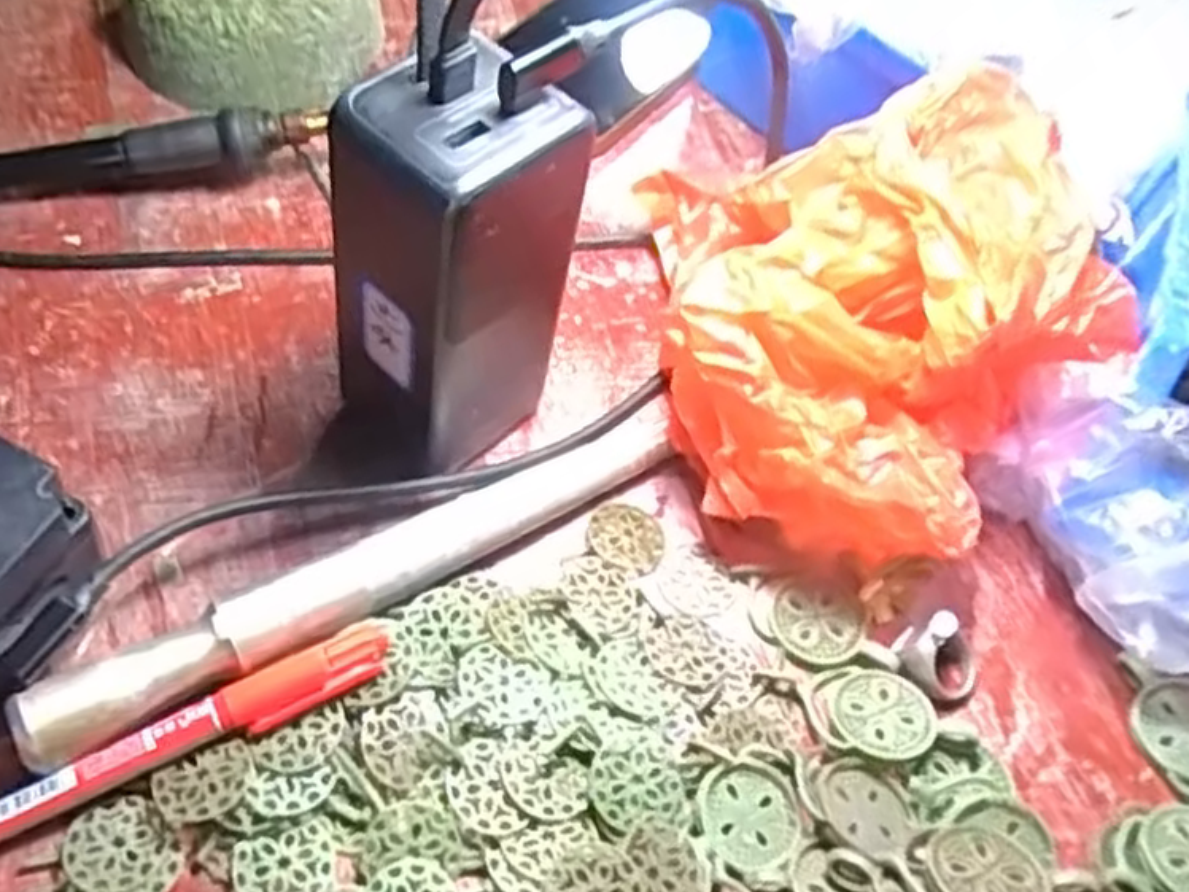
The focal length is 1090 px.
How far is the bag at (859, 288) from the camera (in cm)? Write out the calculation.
Edges: (671, 433), (1118, 271)
Actual size ≈ 15.5 cm
Apparent size = √((1118 − 671)² + (433 − 271)²) = 475 px
Depth = focal length × actual size / apparent size = 1090 × 15.5 / 475 = 35.6 cm
